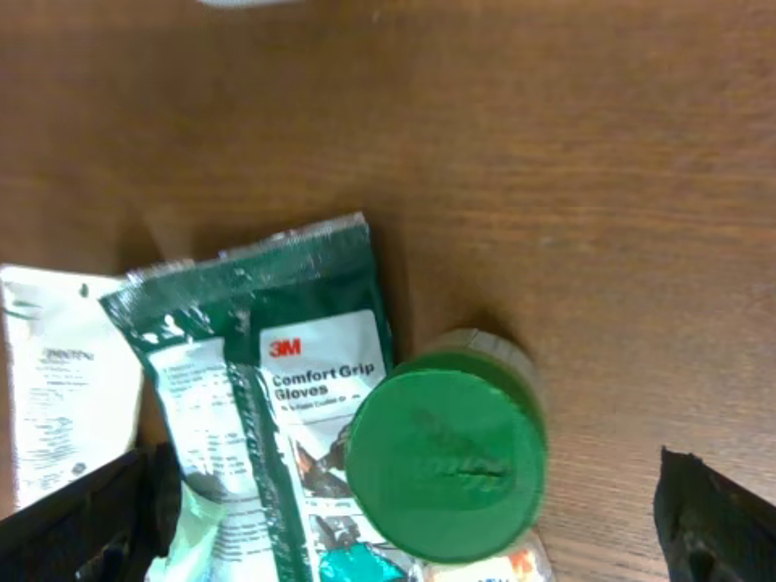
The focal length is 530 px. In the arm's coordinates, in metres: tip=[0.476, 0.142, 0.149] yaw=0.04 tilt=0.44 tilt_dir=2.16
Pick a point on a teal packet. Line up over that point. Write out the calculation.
Teal packet: pixel (256, 330)
Spot straight below the gripper: (459, 387)
Gap right in the image ≈ -0.112 m
Gap up in the image ≈ 0.003 m
Image right, in the arm's axes = (cos(yaw), sin(yaw)) = (cos(0.04), sin(0.04)) = (0.999, 0.040)
Image up, in the arm's axes = (-sin(yaw), cos(yaw)) = (-0.040, 0.999)
Move = gap right × image right + gap up × image up = -0.112 × (0.999, 0.040) + 0.003 × (-0.040, 0.999) = (-0.112, -0.001) m
Goal = tip + move = (0.476, 0.142) + (-0.112, -0.001) = (0.364, 0.141) m
Length of the move = √((-0.112)² + (-0.001)²) = 0.112 m
Already lined up (within 0.02 m)? 0.112 ≥ 0.02, so no
